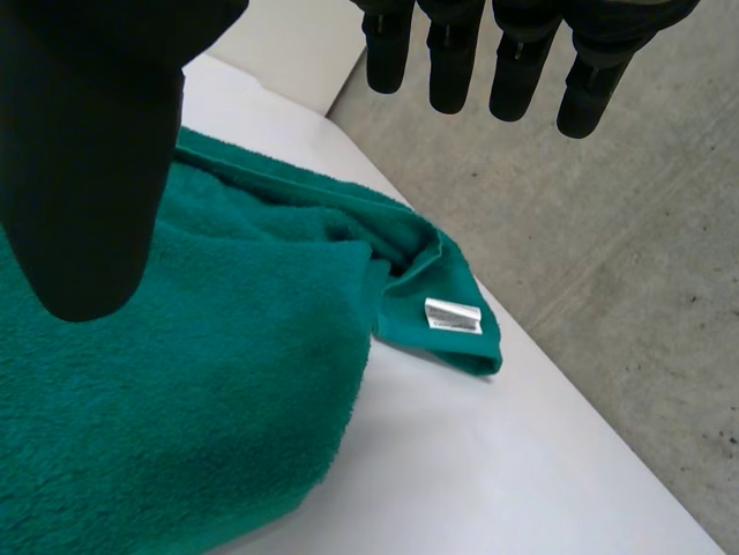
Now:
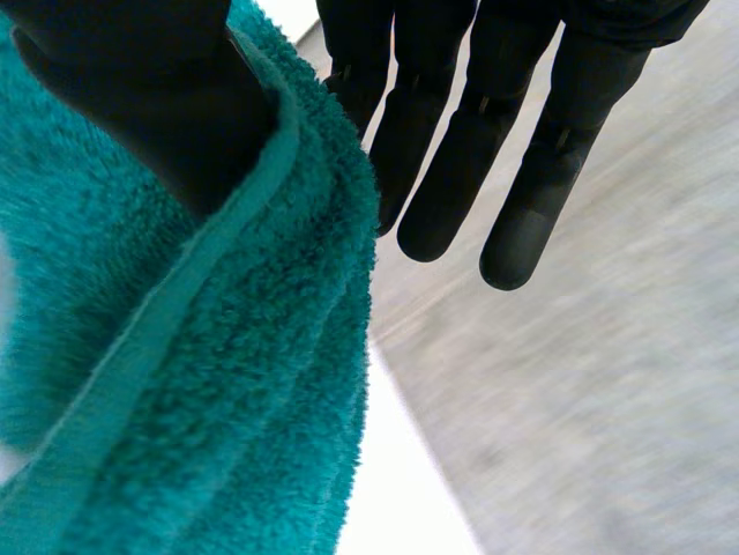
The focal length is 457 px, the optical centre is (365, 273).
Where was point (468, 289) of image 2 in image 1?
[639, 240]
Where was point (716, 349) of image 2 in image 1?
out of view
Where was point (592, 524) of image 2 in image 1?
out of view
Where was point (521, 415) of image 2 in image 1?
out of view
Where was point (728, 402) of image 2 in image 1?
out of view
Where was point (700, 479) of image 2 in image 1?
out of view
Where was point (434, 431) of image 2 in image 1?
[637, 420]
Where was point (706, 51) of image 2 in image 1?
out of view
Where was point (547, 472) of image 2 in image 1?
out of view
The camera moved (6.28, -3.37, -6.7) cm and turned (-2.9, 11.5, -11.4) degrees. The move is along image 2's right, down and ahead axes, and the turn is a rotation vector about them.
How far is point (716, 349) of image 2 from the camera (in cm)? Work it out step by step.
Match in image 1: out of view, so can't triangulate
Depth: about 46.1 cm
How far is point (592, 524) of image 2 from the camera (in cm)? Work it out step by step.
Match in image 1: out of view, so can't triangulate
Depth: about 48.8 cm
